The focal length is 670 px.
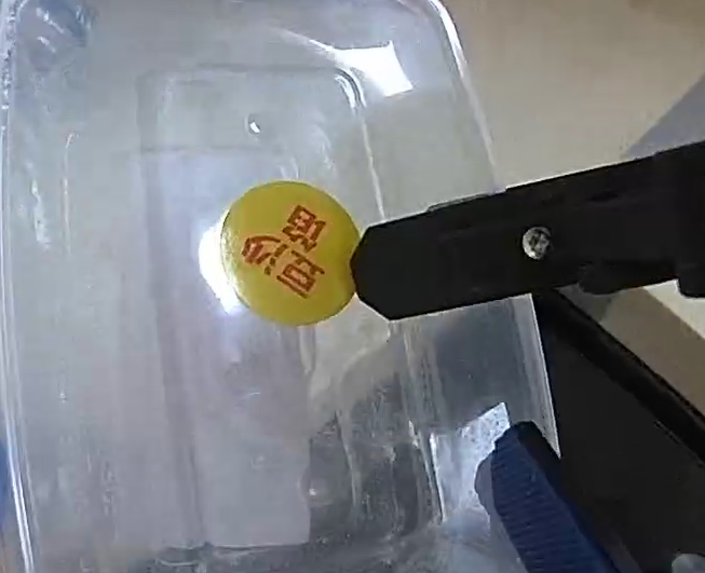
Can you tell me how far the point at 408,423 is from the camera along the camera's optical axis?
170 millimetres

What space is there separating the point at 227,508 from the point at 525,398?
0.251 feet

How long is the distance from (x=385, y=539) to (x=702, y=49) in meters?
0.445

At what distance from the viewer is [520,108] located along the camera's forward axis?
1.153 ft

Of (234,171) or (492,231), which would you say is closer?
(492,231)

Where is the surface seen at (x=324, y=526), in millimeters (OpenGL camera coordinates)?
(-6, -59, -158)

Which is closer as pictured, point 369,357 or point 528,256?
point 528,256

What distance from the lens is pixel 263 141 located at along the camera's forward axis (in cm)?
17.1

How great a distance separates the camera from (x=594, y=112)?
0.357 m

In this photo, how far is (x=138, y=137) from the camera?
0.519 feet

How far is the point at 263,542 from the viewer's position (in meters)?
0.152

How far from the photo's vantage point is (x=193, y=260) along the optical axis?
15.9cm

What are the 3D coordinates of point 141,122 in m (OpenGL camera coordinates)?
(-0.052, 0.042, -0.159)

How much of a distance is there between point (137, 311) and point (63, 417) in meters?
0.031

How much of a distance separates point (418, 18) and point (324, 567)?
0.487ft

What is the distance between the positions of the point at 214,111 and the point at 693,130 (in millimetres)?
316

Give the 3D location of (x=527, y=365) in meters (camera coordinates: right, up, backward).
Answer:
(0.043, -0.019, -0.160)

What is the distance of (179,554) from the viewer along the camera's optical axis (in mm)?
143

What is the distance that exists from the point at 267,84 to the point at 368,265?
6.4cm

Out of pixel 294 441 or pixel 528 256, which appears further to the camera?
pixel 294 441

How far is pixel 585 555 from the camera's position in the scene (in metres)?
0.086
